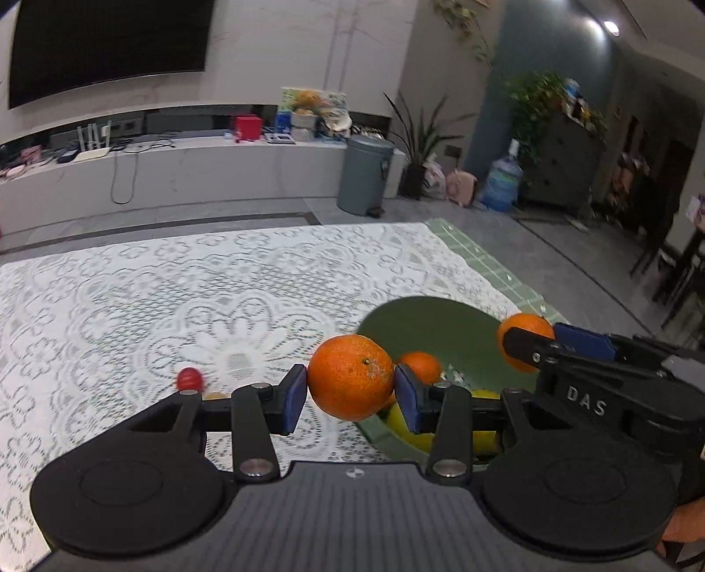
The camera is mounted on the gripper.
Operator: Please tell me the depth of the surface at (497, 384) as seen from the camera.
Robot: I'd say 33.3 centimeters.
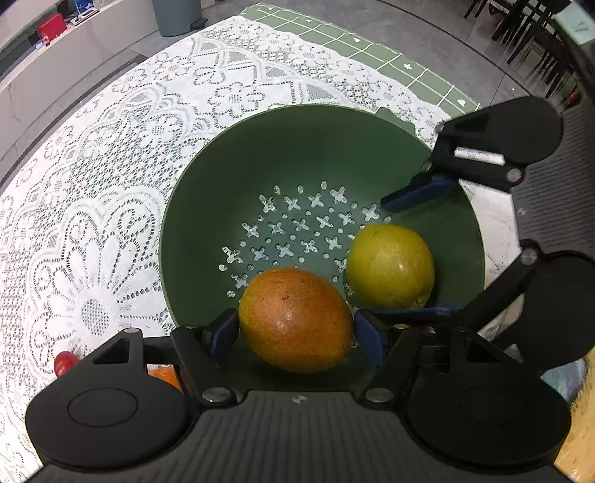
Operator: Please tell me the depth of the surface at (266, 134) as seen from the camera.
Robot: I'd say 18.4 centimeters.
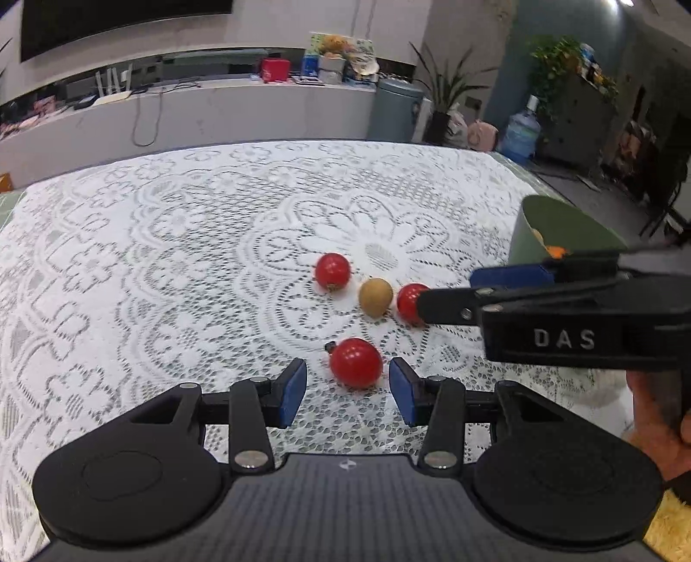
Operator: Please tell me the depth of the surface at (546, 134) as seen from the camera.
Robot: I'd say 213.8 centimeters.
